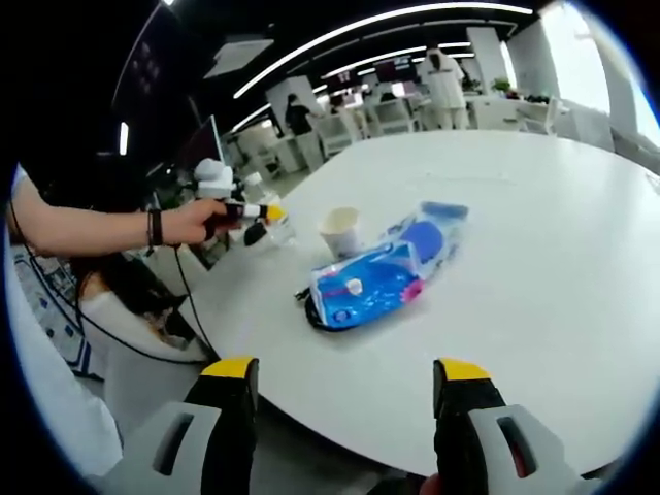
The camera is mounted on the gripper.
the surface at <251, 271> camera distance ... 46.4 cm
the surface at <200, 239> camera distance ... 31.2 cm
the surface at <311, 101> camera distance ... 347.9 cm
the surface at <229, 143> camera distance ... 388.9 cm
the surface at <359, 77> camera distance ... 249.7 cm
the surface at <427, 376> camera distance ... 18.9 cm
